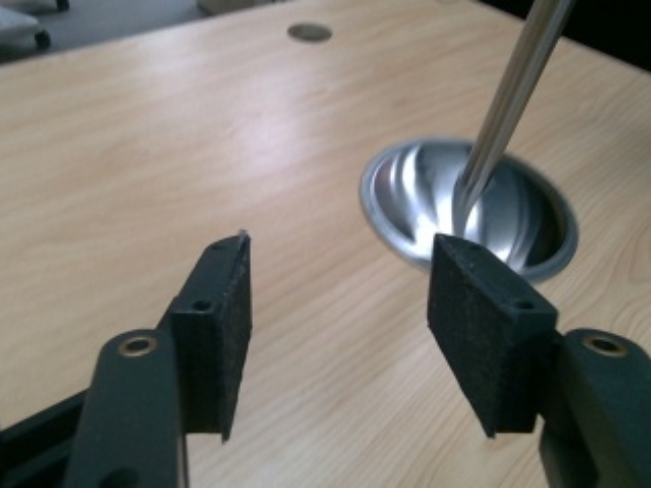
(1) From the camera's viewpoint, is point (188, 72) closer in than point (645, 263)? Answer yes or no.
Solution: no
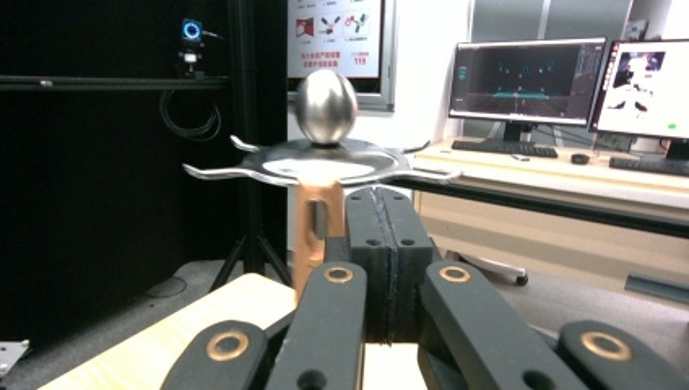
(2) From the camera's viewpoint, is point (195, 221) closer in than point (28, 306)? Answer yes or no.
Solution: no
